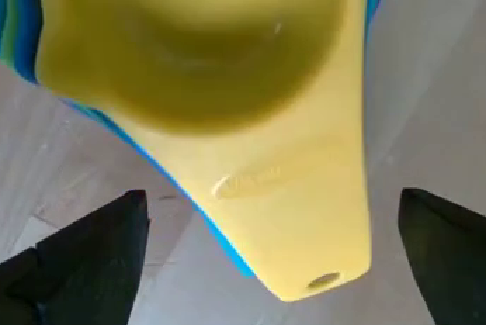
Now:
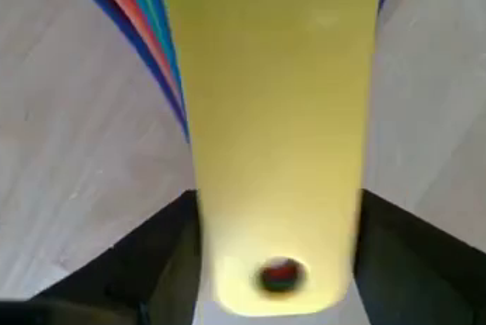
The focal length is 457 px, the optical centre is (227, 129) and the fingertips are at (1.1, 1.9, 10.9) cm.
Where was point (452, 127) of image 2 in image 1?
[434, 50]
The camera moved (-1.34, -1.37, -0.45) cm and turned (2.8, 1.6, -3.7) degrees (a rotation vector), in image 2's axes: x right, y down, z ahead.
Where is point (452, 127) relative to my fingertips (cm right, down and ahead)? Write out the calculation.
Match in image 1: (434, 50)
Lens distortion: small
Corrected for the turn = (434, 50) rotated by (-2.8, -1.6, 3.7) degrees = (421, 86)
Parallax in y = 86 - 127 = -41 px
Pixels from centre = 86 - 129 = -43 px
Depth = (focal length * move down - pixels from centre * move ahead) / parallax = (457 * (-1.37) - (-43) * (-0.45)) / (-41) = (-626.09 - 19.35) / (-41) = -645.44 / (-41) = 15.7 cm
Right of the camera = (x - centre x) * depth / focal length = (452 - 227) * 15.7 / 457 = 7.7 cm
Down from the camera = (y - centre y) * depth / focal length = (127 - 129) * 15.7 / 457 = -0.1 cm
Offset = (right, down, depth) - fingertips = (7.7, -0.1, 15.7) - (1.1, 1.9, 10.9) = (6.6, -2.0, 4.8) cm
Would the fingertips close on that exact spot? no
